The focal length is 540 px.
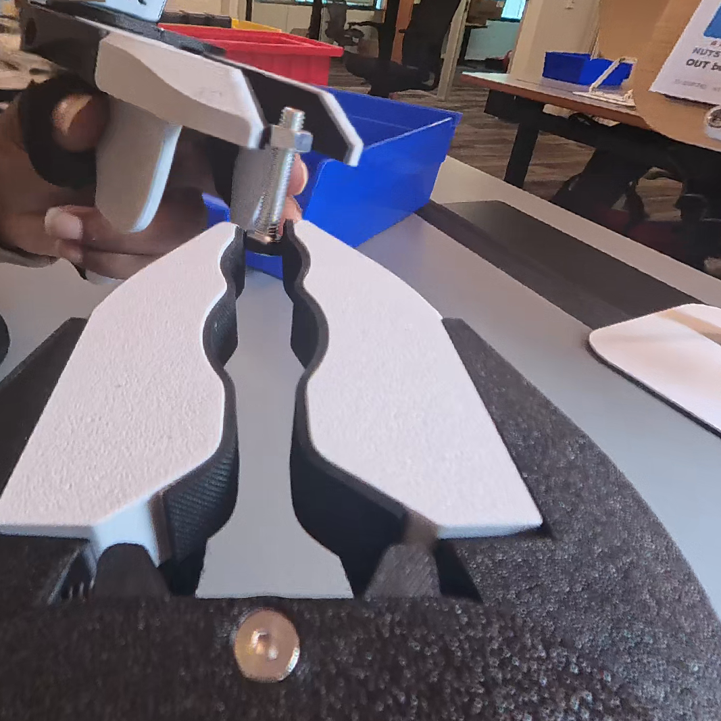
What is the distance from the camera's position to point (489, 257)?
0.517 m

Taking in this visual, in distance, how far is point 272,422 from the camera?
294 millimetres

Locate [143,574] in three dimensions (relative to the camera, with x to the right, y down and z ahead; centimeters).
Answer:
(-2.4, 2.2, 6.0)

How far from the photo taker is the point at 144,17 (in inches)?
8.19

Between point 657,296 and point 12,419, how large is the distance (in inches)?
20.53

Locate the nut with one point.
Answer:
[288,138]

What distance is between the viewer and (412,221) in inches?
22.30

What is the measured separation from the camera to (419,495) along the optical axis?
7.3 centimetres

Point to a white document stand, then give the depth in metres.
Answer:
(672, 359), 0.410 metres

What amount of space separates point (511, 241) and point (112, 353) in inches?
20.60

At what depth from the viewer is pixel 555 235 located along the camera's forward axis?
59.2cm

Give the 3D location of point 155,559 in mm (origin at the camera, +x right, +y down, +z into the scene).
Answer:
(-27, 25, 73)

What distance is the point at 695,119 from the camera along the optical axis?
1.142 feet

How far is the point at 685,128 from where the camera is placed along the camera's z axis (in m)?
0.355
